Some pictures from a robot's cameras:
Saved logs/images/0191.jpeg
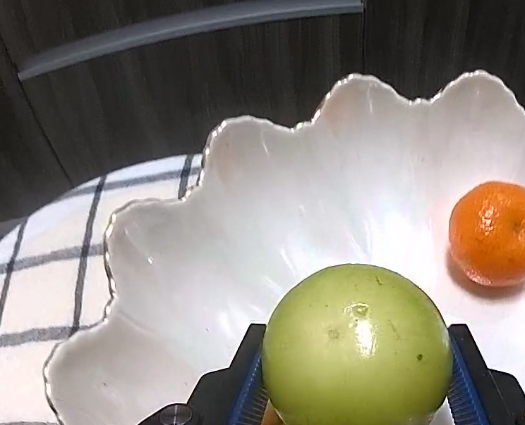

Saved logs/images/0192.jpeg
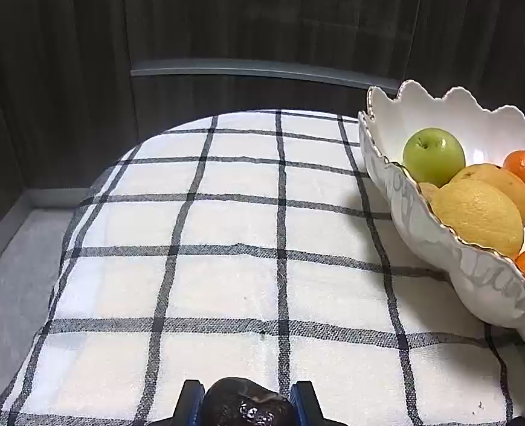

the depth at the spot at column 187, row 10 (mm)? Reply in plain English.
I'd say 683 mm.
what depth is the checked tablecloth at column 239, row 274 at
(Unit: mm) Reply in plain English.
198 mm or so.
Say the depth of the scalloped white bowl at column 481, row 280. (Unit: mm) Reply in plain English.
The depth is 139 mm.
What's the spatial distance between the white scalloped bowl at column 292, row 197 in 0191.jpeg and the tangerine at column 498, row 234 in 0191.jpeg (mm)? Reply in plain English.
~93 mm
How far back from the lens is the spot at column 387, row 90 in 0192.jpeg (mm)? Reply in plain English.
761 mm, roughly.
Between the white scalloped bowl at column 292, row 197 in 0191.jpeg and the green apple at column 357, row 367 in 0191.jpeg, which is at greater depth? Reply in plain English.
Probably the white scalloped bowl.
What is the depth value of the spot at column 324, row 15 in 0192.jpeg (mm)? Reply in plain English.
It's about 681 mm away.
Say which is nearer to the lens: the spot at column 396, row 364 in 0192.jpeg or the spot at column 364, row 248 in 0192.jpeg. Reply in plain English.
Closer: the spot at column 396, row 364 in 0192.jpeg
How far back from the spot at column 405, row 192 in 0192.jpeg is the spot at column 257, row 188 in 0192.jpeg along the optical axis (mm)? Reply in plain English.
That's about 99 mm.
